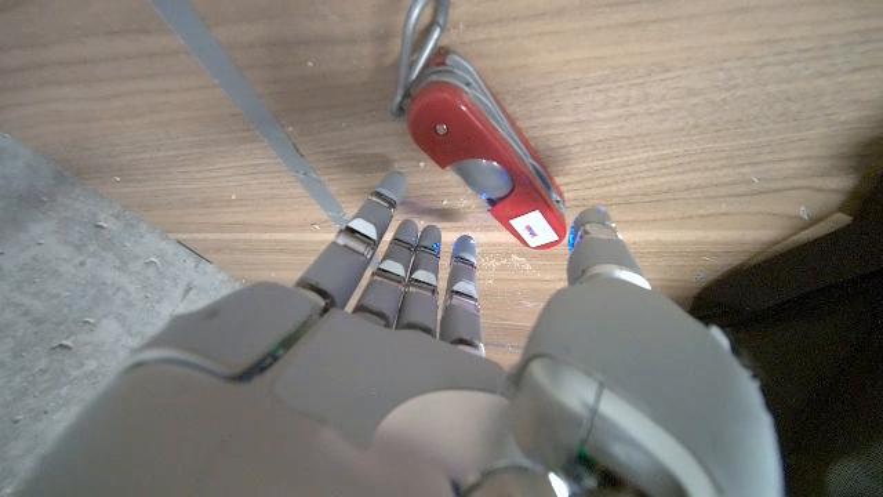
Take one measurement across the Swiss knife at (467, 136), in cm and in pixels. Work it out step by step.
Actual size ≈ 12.0 cm
Edges: (404, 29), (533, 247)
Size in pixels = √((533 − 404)² + (247 − 29)²) = 253 px
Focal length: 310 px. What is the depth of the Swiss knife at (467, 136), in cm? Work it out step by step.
Distance from the camera = focal length × actual size ÷ size in pixels = 310 × 12.0 ÷ 253 = 14.7 cm
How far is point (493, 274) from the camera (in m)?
0.281
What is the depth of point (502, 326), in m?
0.388
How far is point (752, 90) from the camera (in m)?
0.124
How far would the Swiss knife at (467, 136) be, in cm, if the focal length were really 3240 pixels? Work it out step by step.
Distance from the camera = focal length × actual size ÷ size in pixels = 3240 × 12.0 ÷ 253 = 153.7 cm
